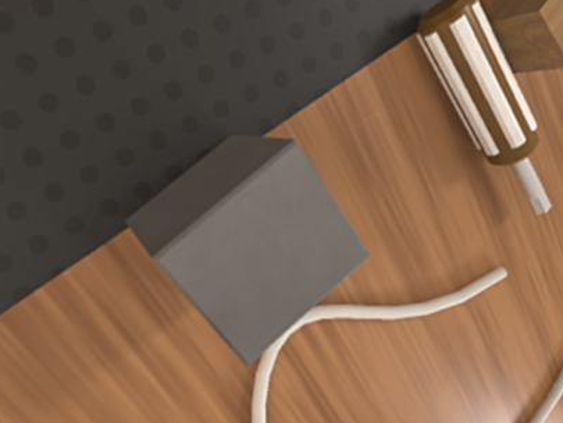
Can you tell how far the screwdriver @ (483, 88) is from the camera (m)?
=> 0.219
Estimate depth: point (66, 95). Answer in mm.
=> 176
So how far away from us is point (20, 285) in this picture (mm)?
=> 179
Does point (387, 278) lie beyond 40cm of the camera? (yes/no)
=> No.
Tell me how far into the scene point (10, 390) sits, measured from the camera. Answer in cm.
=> 18.2
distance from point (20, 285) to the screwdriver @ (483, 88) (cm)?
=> 19.7
